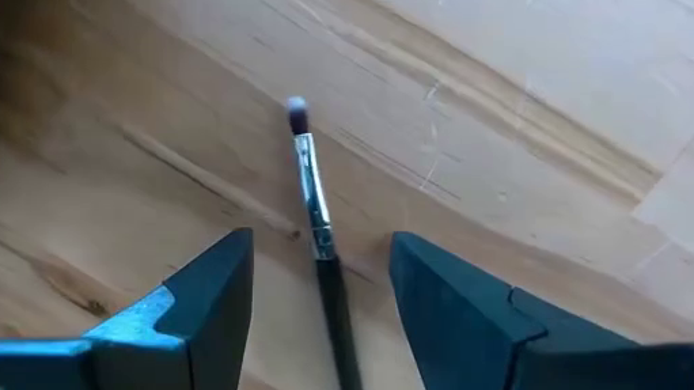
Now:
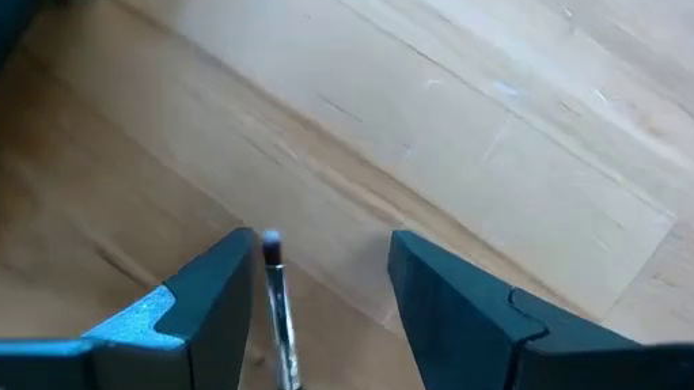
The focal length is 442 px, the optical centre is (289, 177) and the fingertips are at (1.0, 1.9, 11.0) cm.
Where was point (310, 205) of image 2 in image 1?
[338, 71]
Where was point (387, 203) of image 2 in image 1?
[421, 60]
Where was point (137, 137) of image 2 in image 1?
[150, 12]
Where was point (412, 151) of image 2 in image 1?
out of view
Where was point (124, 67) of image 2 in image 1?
out of view
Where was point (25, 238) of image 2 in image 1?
[55, 130]
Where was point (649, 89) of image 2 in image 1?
out of view
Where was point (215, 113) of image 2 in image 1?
out of view
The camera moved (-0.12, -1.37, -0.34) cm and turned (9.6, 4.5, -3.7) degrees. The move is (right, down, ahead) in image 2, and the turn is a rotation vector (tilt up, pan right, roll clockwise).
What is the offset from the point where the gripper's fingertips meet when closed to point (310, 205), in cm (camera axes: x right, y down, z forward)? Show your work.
Same point in image 1: (338, 71)
Lens distortion: small
Without the rotation = (338, 71) rotated by (-9.6, -4.5, 3.7) degrees = (306, 150)
Disparity in y = 150 - 205 = -55 px
Pixels from centre = 150 - 177 = -27 px
Depth = (focal length * move down - pixels from centre * move ahead) / disparity = (442 * (-1.37) - (-27) * (-0.34)) / (-55) = (-605.54 - 9.18) / (-55) = -614.72 / (-55) = 11.2 cm
Right of the camera = (x - centre x) * depth / focal length = (310 - 289) * 11.2 / 442 = 0.5 cm
Down from the camera = (y - centre y) * depth / focal length = (205 - 177) * 11.2 / 442 = 0.7 cm
Offset = (right, down, depth) - fingertips = (0.5, 0.7, 11.2) - (1.0, 1.9, 11.0) = (-0.5, -1.2, 0.2) cm
Would the fingertips close on that exact spot? maybe
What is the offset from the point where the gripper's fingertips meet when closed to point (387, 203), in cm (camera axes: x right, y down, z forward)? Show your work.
Same point in image 1: (421, 60)
Lens distortion: small
Without the rotation = (421, 60) rotated by (-9.6, -4.5, 3.7) degrees = (385, 145)
Disparity in y = 145 - 203 = -58 px
Pixels from centre = 145 - 177 = -32 px
Depth = (focal length * move down - pixels from centre * move ahead) / disparity = (442 * (-1.37) - (-32) * (-0.34)) / (-58) = (-605.54 - 10.88) / (-58) = -616.42 / (-58) = 10.6 cm
Right of the camera = (x - centre x) * depth / focal length = (387 - 289) * 10.6 / 442 = 2.4 cm
Down from the camera = (y - centre y) * depth / focal length = (203 - 177) * 10.6 / 442 = 0.6 cm
Offset = (right, down, depth) - fingertips = (2.4, 0.6, 10.6) - (1.0, 1.9, 11.0) = (1.4, -1.3, -0.4) cm
Would the fingertips close on that exact spot? maybe
